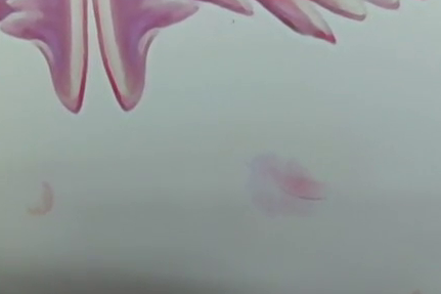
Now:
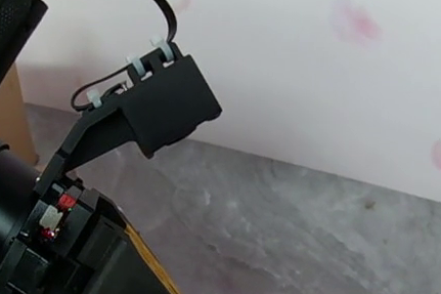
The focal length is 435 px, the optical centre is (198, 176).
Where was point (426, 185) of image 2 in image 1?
out of view
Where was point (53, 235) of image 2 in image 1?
moved
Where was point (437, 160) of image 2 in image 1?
out of view
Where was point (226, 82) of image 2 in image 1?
[126, 292]
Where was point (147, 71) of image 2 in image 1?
moved
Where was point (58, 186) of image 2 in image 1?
moved
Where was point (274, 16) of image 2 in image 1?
[171, 201]
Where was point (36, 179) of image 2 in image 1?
moved
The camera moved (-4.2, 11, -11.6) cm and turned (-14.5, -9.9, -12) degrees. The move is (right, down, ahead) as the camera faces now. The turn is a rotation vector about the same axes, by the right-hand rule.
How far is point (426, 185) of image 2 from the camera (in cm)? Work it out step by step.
Match in image 1: out of view, so can't triangulate
Depth ≈ 49.6 cm
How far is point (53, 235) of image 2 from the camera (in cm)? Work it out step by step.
Match in image 1: it moved, so can't triangulate
Depth ≈ 16.5 cm
